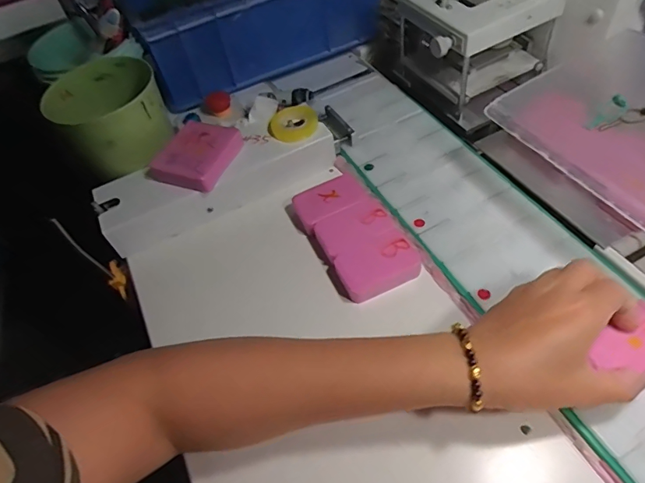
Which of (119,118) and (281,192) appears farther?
(281,192)

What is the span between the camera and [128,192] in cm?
48.4

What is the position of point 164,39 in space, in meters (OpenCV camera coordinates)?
(-0.191, -0.245, 0.555)

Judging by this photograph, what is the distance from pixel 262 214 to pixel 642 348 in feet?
1.21

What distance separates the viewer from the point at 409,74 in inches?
24.58

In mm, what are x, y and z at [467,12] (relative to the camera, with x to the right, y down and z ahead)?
(156, -247, 494)

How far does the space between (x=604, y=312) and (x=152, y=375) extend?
0.29 m

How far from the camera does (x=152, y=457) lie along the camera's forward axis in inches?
10.98

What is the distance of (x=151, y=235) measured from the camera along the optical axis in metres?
0.48

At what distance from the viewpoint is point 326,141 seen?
0.51 meters

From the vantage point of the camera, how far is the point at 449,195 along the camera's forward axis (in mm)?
468

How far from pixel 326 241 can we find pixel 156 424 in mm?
221

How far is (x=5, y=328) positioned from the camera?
0.89 metres

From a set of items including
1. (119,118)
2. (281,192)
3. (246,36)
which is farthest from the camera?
(246,36)

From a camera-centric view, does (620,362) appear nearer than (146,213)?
Yes

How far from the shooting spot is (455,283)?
0.41 m

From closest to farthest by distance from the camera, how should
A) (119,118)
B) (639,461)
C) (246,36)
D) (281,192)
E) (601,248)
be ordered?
1. (639,461)
2. (601,248)
3. (119,118)
4. (281,192)
5. (246,36)

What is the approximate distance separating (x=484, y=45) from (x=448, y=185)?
14.8 cm

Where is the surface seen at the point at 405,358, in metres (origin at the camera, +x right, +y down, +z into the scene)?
(0.054, 0.076, 0.298)

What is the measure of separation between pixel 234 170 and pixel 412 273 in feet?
0.70

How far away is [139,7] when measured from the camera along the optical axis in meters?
0.72

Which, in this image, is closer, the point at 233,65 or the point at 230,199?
the point at 230,199

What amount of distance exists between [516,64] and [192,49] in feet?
1.31
